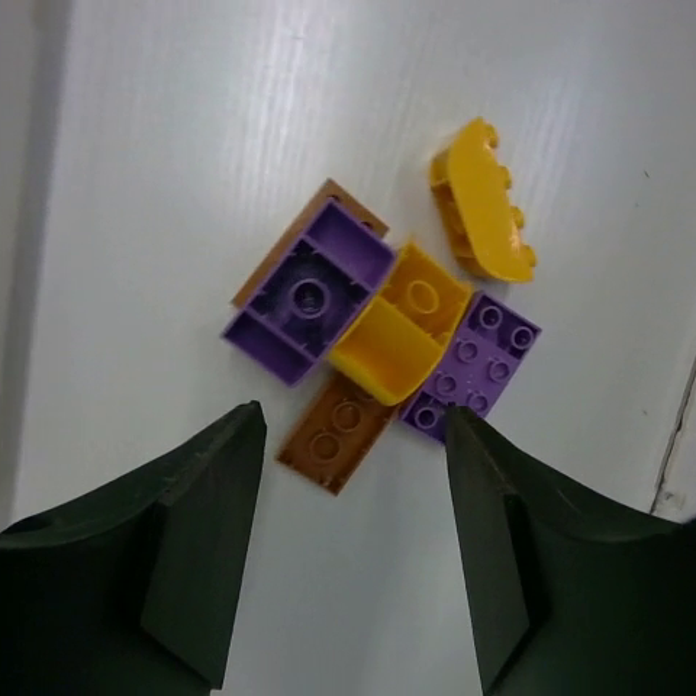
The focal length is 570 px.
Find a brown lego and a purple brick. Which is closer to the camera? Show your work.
Brown lego: at (341, 424), depth ≈ 24.0 cm
Purple brick: at (335, 267), depth ≈ 19.0 cm
Compare the depths: 19.0 < 24.0
Closer: purple brick
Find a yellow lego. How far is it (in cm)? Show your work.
Pixel: (470, 184)
Opposite edges: (456, 137), (502, 279)
Size in pixels = √((502 - 456)² + (279 - 137)²) = 149 px
Actual size ≈ 5.4 cm
Distance = focal length · actual size / size in pixels = 570 · 5.4 / 149 = 20.7 cm
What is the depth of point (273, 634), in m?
0.261
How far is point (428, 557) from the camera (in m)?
0.264
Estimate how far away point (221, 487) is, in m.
0.111
